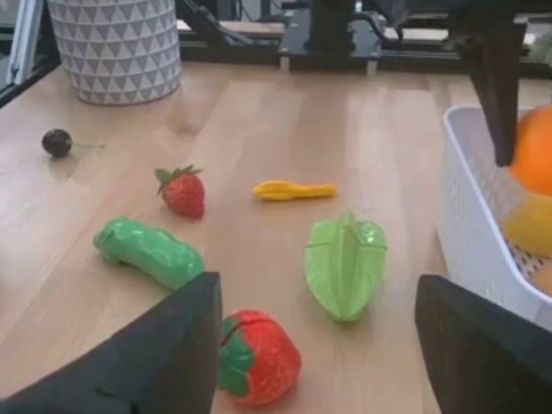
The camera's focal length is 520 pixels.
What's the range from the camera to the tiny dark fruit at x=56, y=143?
46.5 centimeters
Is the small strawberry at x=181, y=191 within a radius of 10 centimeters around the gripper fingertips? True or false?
false
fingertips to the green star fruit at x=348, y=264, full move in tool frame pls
3.7 centimeters to the right / 7.3 centimeters down / 18.1 centimeters forward
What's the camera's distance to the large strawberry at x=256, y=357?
24.5 centimeters
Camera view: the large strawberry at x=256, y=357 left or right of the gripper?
left
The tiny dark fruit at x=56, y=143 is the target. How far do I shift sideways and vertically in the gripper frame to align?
19.9 centimeters to the left / 3.9 centimeters down
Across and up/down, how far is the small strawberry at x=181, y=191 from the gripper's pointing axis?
7.4 centimeters to the left / 5.7 centimeters down
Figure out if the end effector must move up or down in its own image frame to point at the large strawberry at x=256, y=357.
down
